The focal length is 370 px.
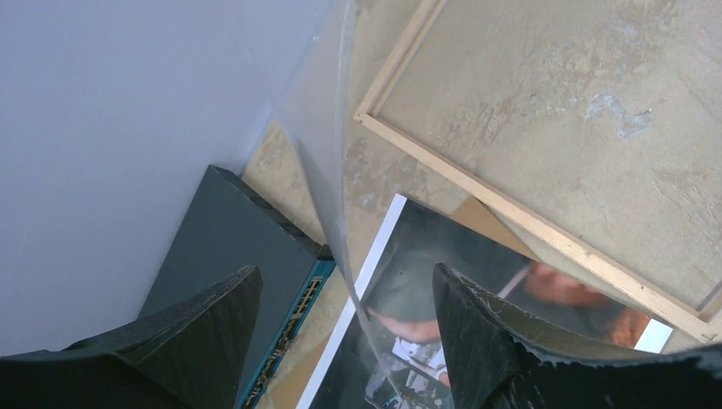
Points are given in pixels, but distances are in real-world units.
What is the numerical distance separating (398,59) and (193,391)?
0.477 metres

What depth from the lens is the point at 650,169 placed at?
0.339 meters

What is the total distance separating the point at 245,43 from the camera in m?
0.550

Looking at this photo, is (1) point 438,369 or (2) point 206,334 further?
(1) point 438,369

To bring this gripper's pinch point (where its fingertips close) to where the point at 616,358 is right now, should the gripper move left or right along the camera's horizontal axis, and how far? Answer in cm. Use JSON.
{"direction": "right", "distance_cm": 3.8}

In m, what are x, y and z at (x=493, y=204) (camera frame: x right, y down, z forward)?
(0.138, -0.004, 0.398)

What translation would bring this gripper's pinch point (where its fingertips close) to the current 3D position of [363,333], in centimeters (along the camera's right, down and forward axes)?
(0.5, 13.5, 31.7)

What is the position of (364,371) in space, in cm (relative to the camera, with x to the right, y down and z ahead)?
(-0.2, 20.5, 45.7)

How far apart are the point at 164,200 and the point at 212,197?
0.257ft

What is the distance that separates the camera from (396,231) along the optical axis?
0.459 m

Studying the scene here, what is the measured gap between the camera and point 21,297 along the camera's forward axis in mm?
522

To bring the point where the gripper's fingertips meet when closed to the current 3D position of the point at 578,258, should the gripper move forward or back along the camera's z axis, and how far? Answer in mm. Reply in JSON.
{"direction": "forward", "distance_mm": 203}

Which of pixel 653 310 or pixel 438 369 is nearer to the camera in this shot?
pixel 653 310

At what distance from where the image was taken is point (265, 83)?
0.607 meters

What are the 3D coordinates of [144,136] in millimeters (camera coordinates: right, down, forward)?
(-320, -102, 522)

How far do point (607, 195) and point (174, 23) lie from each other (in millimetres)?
550

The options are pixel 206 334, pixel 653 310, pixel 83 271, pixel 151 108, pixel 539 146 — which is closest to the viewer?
pixel 206 334

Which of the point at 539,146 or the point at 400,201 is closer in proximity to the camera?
the point at 539,146

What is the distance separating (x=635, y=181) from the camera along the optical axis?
343 millimetres

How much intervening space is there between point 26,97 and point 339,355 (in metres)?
0.480

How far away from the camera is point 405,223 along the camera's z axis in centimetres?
45.3

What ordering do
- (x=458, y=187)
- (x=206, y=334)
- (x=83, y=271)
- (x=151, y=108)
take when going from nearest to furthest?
1. (x=206, y=334)
2. (x=458, y=187)
3. (x=151, y=108)
4. (x=83, y=271)

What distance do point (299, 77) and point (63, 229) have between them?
0.410 m

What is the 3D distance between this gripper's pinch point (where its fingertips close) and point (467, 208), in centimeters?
29.8

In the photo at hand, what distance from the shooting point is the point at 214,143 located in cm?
60.3

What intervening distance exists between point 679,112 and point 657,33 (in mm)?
82

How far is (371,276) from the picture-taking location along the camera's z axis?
471 mm
